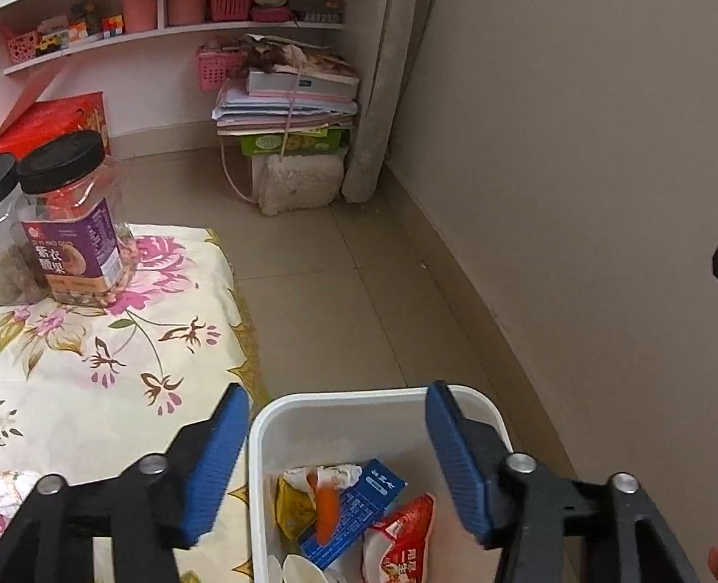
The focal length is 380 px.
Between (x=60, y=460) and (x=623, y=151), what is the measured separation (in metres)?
0.681

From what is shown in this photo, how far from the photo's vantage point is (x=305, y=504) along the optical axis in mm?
392

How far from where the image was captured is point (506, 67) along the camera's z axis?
522 millimetres

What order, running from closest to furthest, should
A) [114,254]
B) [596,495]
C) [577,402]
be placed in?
[596,495] → [114,254] → [577,402]

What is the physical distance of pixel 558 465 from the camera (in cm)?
49.3

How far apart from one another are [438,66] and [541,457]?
792 mm

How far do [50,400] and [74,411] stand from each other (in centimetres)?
3.3

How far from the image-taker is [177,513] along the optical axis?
5.9 cm

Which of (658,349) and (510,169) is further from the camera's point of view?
(510,169)

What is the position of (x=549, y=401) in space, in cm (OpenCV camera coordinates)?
(30.9, 17.4, 53.0)

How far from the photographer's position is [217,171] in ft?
3.316

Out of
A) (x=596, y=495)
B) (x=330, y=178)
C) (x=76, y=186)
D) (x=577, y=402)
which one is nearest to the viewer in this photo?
(x=596, y=495)

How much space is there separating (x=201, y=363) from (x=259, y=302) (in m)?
0.399

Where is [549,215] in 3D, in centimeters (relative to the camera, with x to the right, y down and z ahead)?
(29.0, -11.5, 51.0)

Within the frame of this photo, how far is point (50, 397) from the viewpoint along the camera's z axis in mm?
250

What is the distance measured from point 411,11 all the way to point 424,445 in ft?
2.552

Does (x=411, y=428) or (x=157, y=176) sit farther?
(x=157, y=176)

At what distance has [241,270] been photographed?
760mm

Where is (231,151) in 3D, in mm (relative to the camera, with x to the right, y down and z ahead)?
(-328, -367, 891)

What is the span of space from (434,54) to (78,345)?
839 millimetres

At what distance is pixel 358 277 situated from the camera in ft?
2.630

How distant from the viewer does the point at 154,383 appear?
0.941 feet

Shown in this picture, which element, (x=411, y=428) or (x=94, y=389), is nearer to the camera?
(x=94, y=389)
